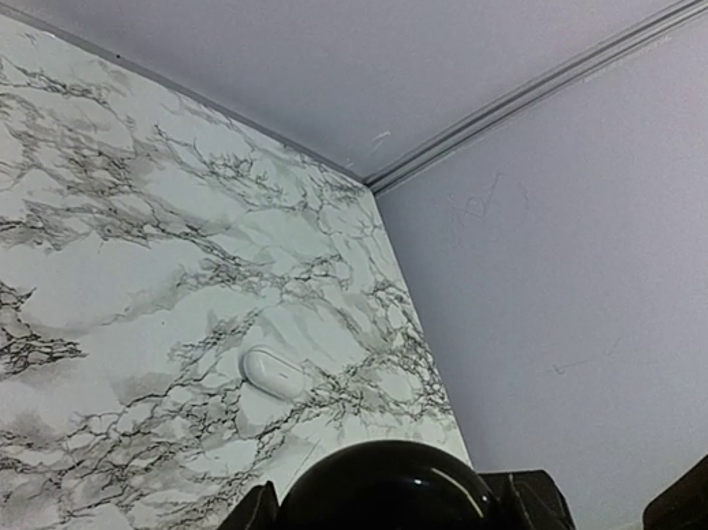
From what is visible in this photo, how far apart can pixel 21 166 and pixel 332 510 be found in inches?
13.88

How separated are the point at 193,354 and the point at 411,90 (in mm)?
519

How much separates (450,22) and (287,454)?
56.9 centimetres

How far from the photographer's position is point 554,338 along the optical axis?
67.6cm

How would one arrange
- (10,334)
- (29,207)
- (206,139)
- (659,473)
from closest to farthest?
(10,334) → (29,207) → (206,139) → (659,473)

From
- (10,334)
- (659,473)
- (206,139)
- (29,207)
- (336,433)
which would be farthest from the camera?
(659,473)

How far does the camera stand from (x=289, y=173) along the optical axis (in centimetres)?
62.8

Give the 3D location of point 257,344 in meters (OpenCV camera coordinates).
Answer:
(-0.092, 0.074, 0.425)

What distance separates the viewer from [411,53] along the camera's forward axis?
0.604 meters

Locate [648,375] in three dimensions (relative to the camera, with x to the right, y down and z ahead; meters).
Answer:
(0.443, 0.168, 0.583)

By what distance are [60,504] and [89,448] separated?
1.72 inches

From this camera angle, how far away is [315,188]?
26.42 inches

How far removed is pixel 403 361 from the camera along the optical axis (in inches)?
25.18

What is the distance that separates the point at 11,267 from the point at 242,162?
328 millimetres

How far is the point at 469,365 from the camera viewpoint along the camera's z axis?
0.746 m

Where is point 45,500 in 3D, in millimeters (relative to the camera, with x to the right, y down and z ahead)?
(-186, 138, 208)

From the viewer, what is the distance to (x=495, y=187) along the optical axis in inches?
30.35

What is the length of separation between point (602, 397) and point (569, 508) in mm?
192

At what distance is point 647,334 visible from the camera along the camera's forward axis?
0.595 metres

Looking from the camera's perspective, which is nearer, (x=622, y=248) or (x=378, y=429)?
(x=378, y=429)

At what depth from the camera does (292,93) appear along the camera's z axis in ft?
2.010

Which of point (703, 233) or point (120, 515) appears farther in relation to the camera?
point (703, 233)

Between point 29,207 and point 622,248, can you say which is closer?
point 29,207
